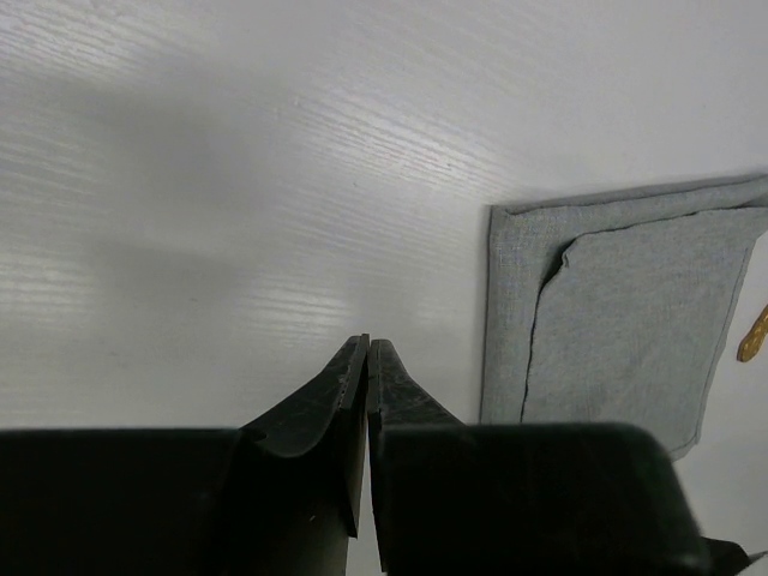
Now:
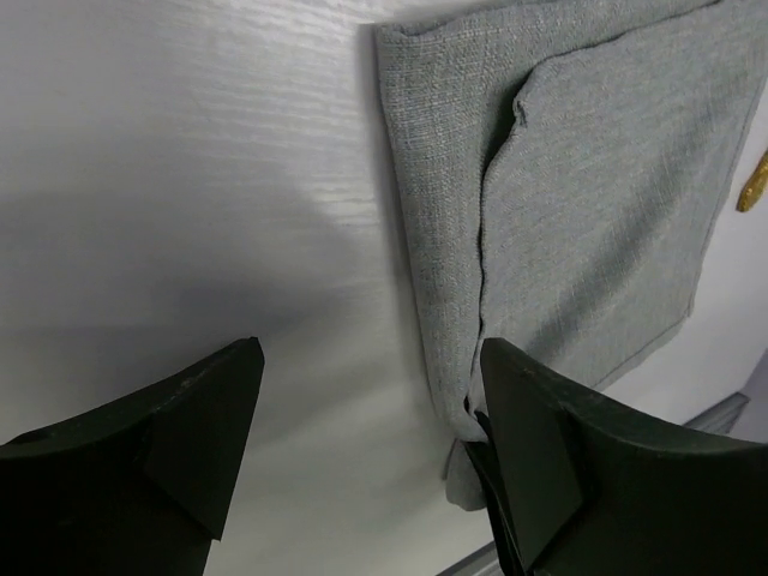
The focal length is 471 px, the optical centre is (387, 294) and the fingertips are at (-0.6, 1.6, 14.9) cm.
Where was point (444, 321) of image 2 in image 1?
[502, 377]
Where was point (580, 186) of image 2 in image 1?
[602, 312]
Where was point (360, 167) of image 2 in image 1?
[471, 276]
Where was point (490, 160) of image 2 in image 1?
[545, 283]
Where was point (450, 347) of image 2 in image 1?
[502, 397]
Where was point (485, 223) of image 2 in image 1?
[537, 321]
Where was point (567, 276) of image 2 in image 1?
[593, 375]
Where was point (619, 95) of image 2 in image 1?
[630, 259]
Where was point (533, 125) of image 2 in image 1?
[573, 268]
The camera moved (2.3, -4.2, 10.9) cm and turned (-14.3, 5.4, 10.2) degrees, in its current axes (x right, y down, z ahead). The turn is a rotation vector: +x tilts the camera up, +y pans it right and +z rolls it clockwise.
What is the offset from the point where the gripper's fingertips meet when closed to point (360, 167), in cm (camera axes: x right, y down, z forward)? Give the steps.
In image 1: (471, 276)
Lens distortion: small
Without the rotation = (471, 276) rotated by (14.3, -5.4, -10.2) degrees = (413, 145)
Shift in x = 413 - 360 = 53 px
Pixels from centre = 413 - 387 = 26 px
Depth = (focal length * move right - pixels from centre * move ahead) / shift = (471 * 2.3 - 26 * 10.9) / 53 = (1083.3 - 283.4) / 53 = 799.9 / 53 = 15.1 cm
Right of the camera = (x - centre x) * depth / focal length = (360 - 387) * 15.1 / 471 = -0.9 cm
Down from the camera = (y - centre y) * depth / focal length = (167 - 294) * 15.1 / 471 = -4.1 cm
Offset = (right, down, depth) - fingertips = (-0.9, -4.1, 15.1) - (-0.6, 1.6, 14.9) = (-0.3, -5.7, 0.2) cm
Would the fingertips close on that exact spot? no
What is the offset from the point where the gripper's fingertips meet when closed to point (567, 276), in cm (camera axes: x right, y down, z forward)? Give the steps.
In image 1: (593, 375)
Lens distortion: small
Without the rotation = (593, 375) rotated by (14.3, -5.4, -10.2) degrees = (542, 224)
Shift in y = 224 - 276 = -52 px
Pixels from centre = 224 - 294 = -70 px
Depth = (focal length * move down - pixels from centre * move ahead) / shift = (471 * (-4.2) - (-70) * 10.9) / (-52) = (-1978.2 - (-763)) / (-52) = -1215.2 / (-52) = 23.4 cm
Right of the camera = (x - centre x) * depth / focal length = (567 - 387) * 23.4 / 471 = 8.9 cm
Down from the camera = (y - centre y) * depth / focal length = (276 - 294) * 23.4 / 471 = -0.9 cm
Offset = (right, down, depth) - fingertips = (8.9, -0.9, 23.4) - (-0.6, 1.6, 14.9) = (9.5, -2.5, 8.5) cm
Would the fingertips close on that exact spot? no
